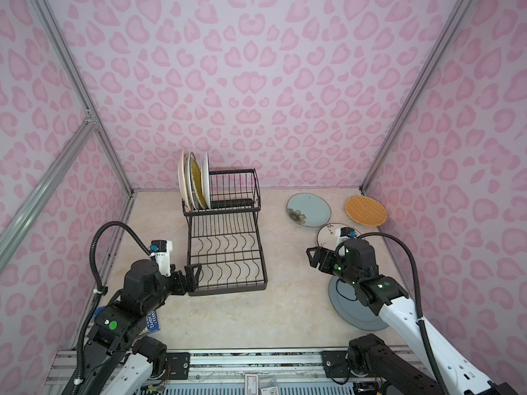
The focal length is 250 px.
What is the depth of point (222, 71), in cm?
85.8
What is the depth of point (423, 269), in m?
0.903
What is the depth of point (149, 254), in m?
0.588
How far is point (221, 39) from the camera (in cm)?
78.9
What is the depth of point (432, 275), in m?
0.864
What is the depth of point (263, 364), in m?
0.764
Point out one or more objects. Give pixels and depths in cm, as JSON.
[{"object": "white plate black rings", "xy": [205, 174], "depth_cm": 78.3}, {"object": "green woven bamboo tray", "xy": [196, 175], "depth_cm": 77.7}, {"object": "white plate orange sunburst", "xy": [189, 189], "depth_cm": 76.0}, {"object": "black wire dish rack", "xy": [224, 242], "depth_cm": 102.3}, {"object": "aluminium base rail", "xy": [239, 365], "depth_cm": 76.3}, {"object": "orange woven tray", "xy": [367, 211], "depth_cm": 112.7}]
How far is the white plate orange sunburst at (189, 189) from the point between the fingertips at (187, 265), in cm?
23.1
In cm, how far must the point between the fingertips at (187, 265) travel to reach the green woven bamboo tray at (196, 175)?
27.8
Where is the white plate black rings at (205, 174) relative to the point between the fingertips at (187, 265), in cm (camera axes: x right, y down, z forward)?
4.5, -27.5, 6.5
